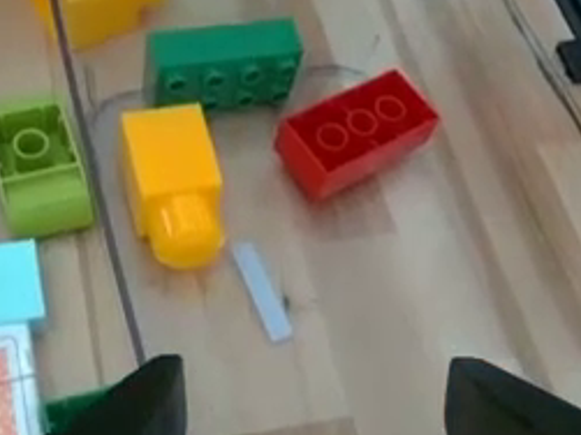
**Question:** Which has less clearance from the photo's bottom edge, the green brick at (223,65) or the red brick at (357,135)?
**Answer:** the red brick

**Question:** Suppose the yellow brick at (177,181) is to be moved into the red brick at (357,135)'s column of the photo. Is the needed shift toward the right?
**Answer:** yes

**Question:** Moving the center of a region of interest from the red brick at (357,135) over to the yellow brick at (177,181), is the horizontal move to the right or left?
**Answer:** left

